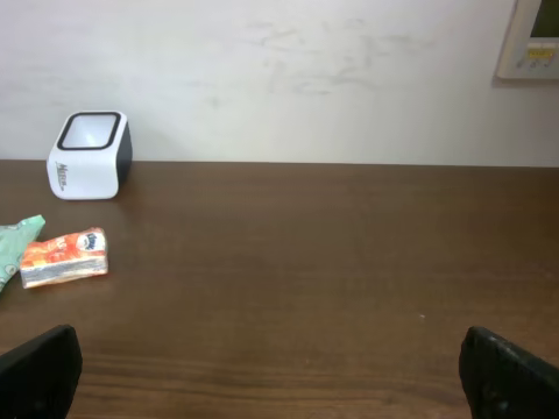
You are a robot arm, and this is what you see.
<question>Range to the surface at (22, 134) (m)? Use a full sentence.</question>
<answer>The surface at (22, 134) has a depth from the camera of 0.601 m.</answer>
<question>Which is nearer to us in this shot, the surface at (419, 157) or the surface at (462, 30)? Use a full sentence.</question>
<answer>Of the surface at (419, 157) and the surface at (462, 30), the lower depth value goes to the surface at (462, 30).</answer>
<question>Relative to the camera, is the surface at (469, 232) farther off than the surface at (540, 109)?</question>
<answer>no</answer>
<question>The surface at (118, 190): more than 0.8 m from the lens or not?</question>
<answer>no</answer>
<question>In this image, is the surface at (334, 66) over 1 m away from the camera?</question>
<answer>no</answer>
